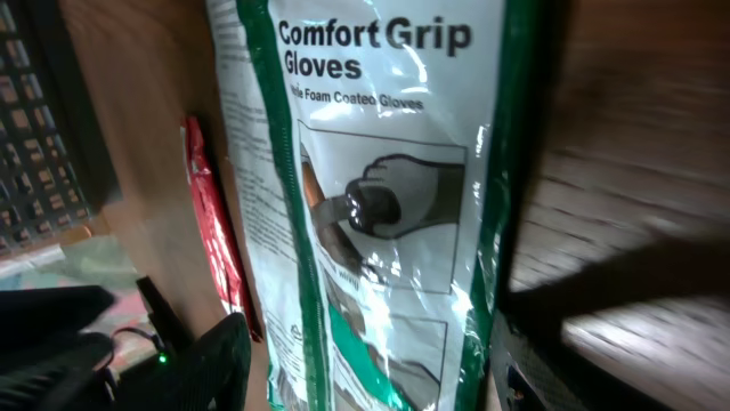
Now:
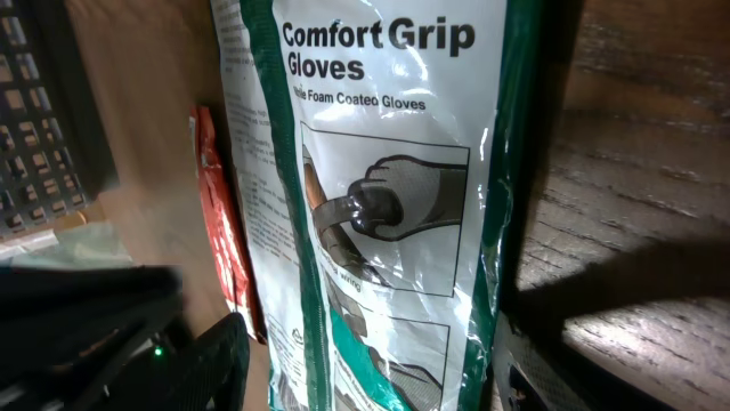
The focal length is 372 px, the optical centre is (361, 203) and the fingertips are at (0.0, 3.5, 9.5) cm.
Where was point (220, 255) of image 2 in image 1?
[214, 256]
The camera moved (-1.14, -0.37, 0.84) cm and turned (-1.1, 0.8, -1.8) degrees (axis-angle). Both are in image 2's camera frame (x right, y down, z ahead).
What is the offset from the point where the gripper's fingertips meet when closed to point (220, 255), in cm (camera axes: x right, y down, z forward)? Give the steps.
Same point in image 1: (214, 256)
Lens distortion: small
Corrected for the turn = (214, 256) rotated by (1.1, -0.8, 1.8) degrees = (207, 244)
Disparity in x = 207 - 220 = -13 px
Pixels from centre = 207 - 361 = -154 px
Depth = (focal length * move right - pixels from centre * move ahead) / disparity = (372 * (-1.14) - (-154) * 0.84) / (-13) = (-424.08 - (-129.36)) / (-13) = -294.72 / (-13) = 22.7 cm
Right of the camera = (x - centre x) * depth / focal length = (220 - 361) * 22.7 / 372 = -8.6 cm
Down from the camera = (y - centre y) * depth / focal length = (255 - 203) * 22.7 / 372 = 3.2 cm
From the fingertips = (right, down, depth) - fingertips = (-8.6, 3.2, 22.7) - (0.0, 3.5, 9.5) = (-8.6, -0.3, 13.2) cm
Between the fingers? no
